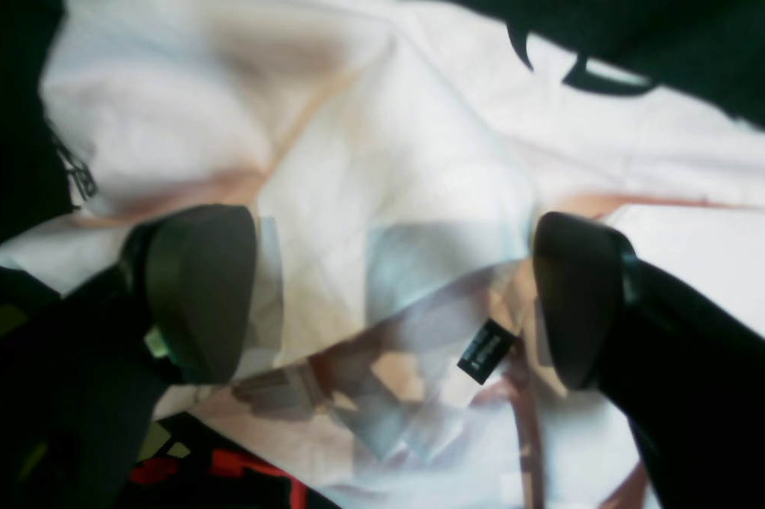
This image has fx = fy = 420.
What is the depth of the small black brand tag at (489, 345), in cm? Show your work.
Physical size ~ 2.1 cm
Endpoints: (468, 374), (503, 328)
Size in pixels = sqrt((503 - 468)**2 + (374 - 328)**2) = 58 px
Distance from the camera = focal length * physical size / size in pixels = 420 * 2.1 / 58 = 15.2 cm
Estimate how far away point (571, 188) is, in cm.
13.9
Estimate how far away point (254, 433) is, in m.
0.195
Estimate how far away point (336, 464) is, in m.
0.185
